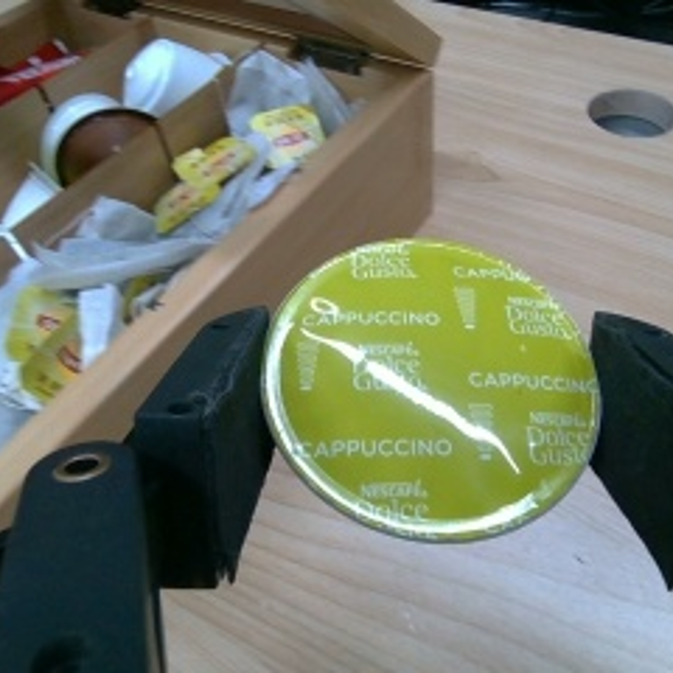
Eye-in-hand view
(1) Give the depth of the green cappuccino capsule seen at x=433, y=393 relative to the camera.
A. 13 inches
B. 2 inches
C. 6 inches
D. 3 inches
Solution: D
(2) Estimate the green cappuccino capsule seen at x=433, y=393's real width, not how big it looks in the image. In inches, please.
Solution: 2 inches
